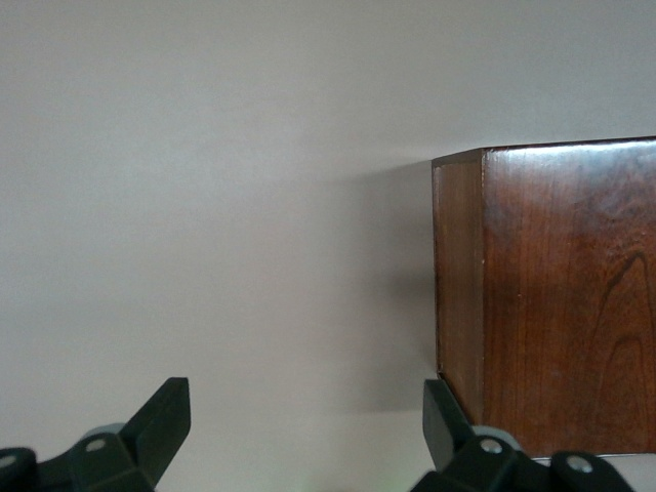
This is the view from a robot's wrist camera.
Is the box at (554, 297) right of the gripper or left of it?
right
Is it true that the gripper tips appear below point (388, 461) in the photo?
no
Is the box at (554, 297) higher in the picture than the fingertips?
yes
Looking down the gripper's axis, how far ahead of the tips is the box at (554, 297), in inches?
9.7in
